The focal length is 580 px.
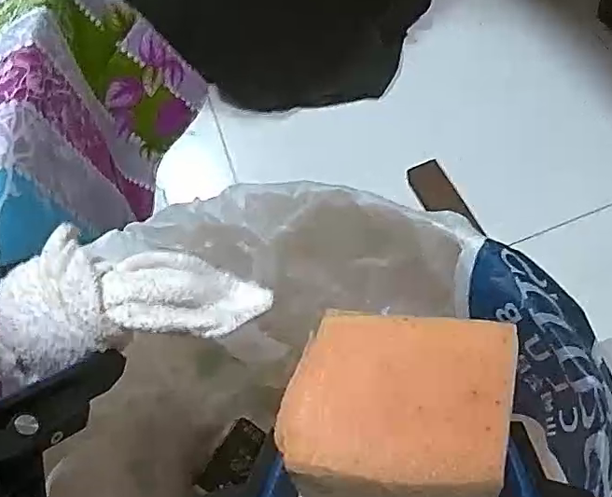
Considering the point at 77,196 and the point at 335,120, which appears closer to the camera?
the point at 77,196

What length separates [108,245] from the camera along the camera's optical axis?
251 mm

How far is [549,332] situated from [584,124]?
0.831 metres

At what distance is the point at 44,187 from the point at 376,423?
11.60 inches

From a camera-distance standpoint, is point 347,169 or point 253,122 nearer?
point 347,169

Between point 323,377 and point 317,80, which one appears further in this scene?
point 317,80

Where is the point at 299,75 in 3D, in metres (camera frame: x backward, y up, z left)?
(-1.006, 0.313, 0.019)

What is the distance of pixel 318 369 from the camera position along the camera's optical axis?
11.3 centimetres

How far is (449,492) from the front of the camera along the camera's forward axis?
0.306 ft

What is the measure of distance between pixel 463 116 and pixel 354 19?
0.302 meters

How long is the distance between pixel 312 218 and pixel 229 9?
849 mm

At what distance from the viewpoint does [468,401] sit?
0.100 m

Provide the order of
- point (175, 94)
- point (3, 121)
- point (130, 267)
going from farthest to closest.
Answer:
point (175, 94), point (3, 121), point (130, 267)

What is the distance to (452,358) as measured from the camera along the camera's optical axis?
0.352 ft

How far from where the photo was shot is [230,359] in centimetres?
32.5

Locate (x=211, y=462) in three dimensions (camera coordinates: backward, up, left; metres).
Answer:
(-0.355, -0.139, 0.066)

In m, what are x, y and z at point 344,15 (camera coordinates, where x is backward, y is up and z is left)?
(-1.041, 0.452, -0.062)

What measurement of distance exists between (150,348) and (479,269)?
0.165m

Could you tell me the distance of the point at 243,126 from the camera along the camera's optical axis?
1001mm

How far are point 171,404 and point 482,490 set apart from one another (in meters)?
0.248

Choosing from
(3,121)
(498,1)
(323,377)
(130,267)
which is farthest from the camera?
(498,1)

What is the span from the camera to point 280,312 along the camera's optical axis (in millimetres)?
302

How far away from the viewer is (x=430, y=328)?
11.3 centimetres
